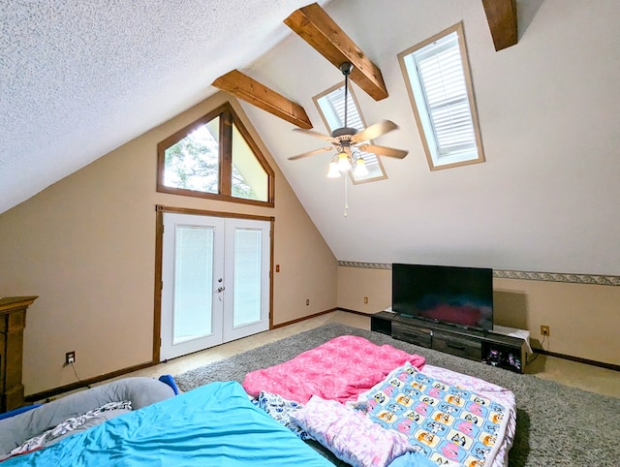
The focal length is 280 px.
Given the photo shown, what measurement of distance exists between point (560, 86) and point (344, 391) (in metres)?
2.99

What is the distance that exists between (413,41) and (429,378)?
9.56 feet

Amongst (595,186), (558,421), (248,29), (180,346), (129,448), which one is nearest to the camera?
(129,448)

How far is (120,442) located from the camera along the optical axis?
131 centimetres

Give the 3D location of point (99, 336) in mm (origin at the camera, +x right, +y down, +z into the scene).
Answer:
(-2229, 1092, 2998)

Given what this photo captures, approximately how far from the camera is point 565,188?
9.30 feet

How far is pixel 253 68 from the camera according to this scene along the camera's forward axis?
11.2ft

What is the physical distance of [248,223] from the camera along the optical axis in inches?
170

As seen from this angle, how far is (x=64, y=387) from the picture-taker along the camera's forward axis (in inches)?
110

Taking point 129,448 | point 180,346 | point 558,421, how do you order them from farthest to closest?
point 180,346, point 558,421, point 129,448

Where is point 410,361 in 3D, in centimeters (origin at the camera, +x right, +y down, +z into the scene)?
(98, 125, 277)

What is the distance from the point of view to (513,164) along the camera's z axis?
9.52 ft

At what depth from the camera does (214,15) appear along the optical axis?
3.76ft

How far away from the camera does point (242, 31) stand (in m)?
1.61

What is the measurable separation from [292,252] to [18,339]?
346 centimetres

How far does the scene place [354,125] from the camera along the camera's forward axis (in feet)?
11.8

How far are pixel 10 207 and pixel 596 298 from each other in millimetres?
6242

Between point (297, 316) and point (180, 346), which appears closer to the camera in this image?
point (180, 346)

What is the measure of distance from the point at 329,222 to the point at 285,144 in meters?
1.62

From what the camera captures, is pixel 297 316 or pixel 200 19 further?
pixel 297 316

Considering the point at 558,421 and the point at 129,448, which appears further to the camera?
the point at 558,421

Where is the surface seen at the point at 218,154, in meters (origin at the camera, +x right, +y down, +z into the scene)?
(-1.32, -1.14, 4.07)

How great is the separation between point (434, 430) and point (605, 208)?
9.16 feet
